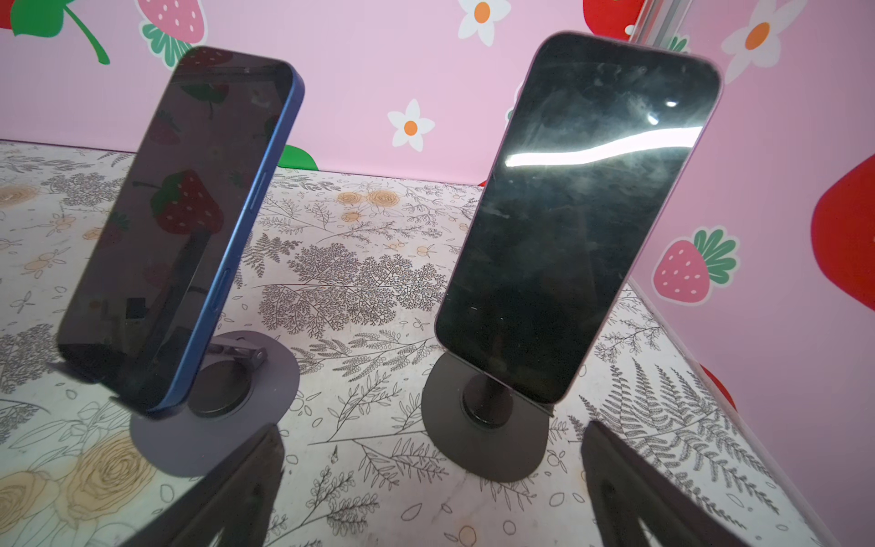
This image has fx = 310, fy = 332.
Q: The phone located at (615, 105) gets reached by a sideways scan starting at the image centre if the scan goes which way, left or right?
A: Right
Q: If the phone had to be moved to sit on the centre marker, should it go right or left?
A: Left
